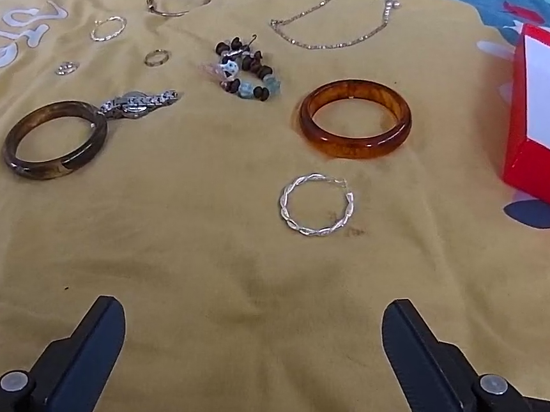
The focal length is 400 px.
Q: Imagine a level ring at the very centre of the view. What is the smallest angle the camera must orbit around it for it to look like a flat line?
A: 53 degrees
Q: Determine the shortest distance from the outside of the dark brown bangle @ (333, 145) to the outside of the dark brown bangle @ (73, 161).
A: 12.7 centimeters
